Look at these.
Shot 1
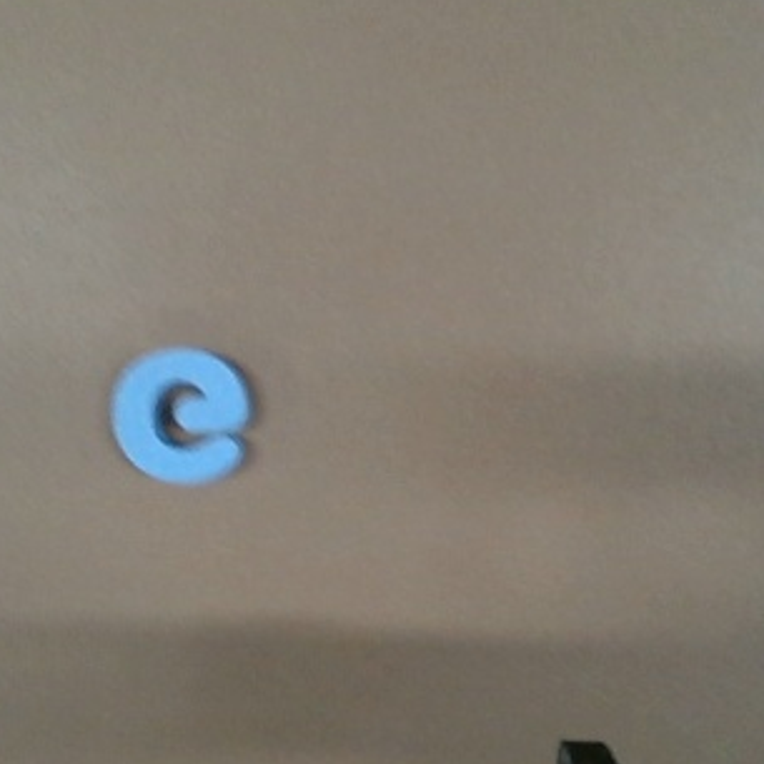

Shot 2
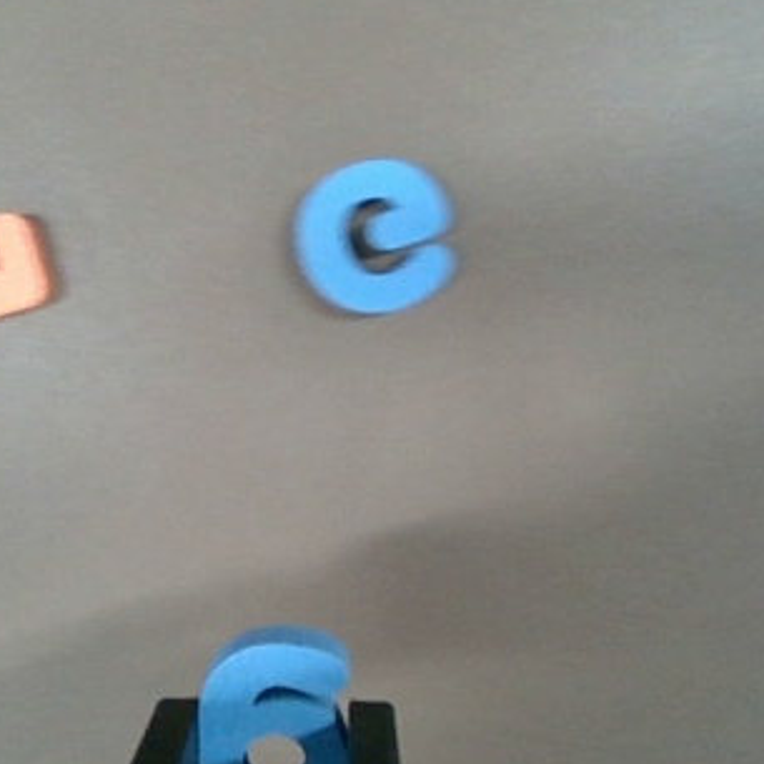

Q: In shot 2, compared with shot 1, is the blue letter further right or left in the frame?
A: right
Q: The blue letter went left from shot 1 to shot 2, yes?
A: no
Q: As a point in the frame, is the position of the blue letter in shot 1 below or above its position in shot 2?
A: below
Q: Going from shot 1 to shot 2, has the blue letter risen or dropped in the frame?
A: risen
